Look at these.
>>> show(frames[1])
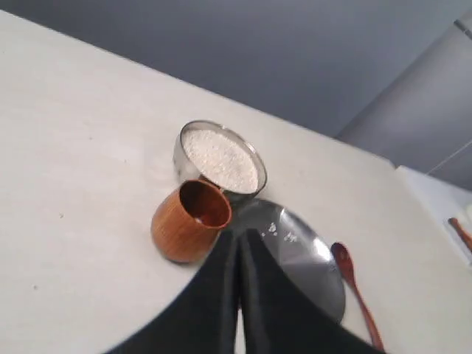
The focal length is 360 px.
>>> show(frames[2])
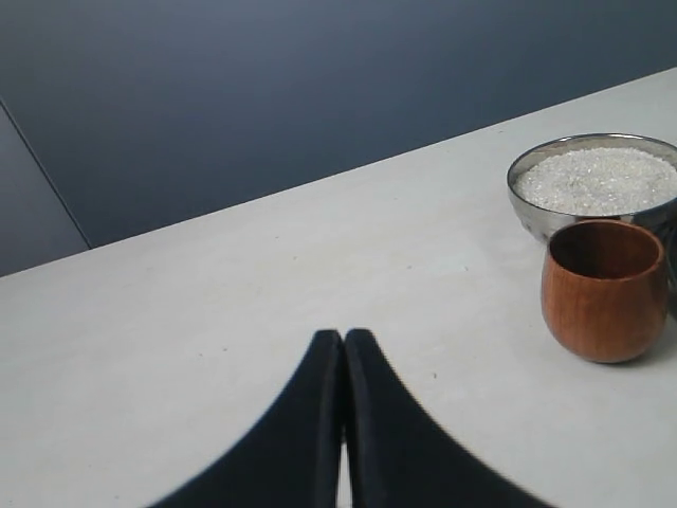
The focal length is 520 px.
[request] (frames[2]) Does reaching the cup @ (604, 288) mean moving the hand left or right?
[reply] right
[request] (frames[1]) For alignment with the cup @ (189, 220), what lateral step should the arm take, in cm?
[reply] left 4.6 cm
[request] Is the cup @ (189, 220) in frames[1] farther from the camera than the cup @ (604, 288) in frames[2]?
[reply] yep
